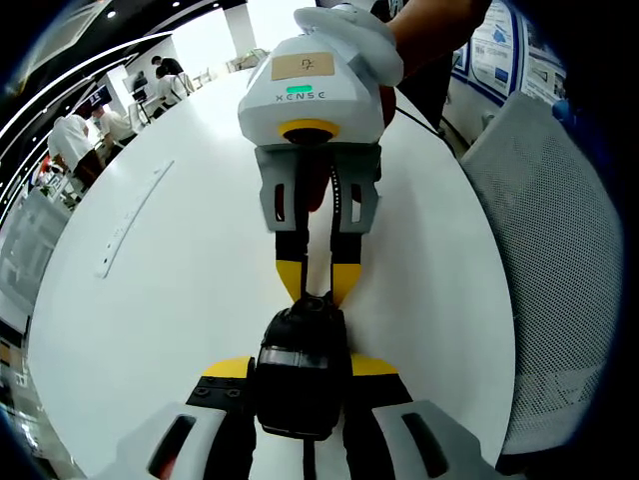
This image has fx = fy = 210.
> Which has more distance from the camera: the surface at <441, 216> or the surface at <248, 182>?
the surface at <248, 182>
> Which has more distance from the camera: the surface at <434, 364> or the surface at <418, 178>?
the surface at <418, 178>
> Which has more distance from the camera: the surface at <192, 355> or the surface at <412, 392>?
the surface at <192, 355>
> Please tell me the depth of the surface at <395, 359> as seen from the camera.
15.0 centimeters
